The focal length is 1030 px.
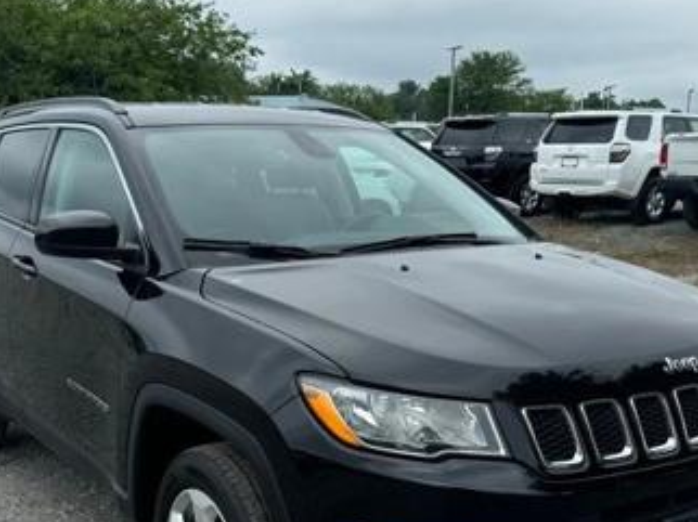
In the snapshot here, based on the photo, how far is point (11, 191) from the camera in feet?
15.2

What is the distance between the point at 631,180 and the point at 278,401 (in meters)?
13.3

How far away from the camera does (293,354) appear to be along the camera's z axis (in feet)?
8.63

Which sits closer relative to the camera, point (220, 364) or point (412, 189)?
point (220, 364)

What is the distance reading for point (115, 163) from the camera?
12.1ft

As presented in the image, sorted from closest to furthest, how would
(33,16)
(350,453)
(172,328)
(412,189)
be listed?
(350,453) < (172,328) < (412,189) < (33,16)

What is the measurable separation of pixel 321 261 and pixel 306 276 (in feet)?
0.61

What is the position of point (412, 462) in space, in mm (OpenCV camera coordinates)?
(151, 476, 2415)

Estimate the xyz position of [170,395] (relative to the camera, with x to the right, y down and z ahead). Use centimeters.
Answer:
(-52, 39, 299)

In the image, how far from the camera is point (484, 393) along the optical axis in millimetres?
2452

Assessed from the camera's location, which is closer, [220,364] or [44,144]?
[220,364]

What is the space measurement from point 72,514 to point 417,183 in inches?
79.8

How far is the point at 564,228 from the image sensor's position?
15456 mm

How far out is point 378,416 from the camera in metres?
2.48

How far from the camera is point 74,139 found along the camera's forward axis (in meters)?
4.12

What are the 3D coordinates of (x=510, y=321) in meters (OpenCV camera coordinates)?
(0.43, 0.16, 2.73)

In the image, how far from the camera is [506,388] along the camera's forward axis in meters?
2.46

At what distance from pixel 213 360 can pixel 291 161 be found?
1237 millimetres

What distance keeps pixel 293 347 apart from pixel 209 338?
1.18ft

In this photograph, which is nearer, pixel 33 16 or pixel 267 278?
pixel 267 278

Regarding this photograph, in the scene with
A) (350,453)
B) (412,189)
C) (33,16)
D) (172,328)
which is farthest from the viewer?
(33,16)

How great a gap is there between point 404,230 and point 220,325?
1021 mm

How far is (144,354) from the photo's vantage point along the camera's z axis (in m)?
3.16
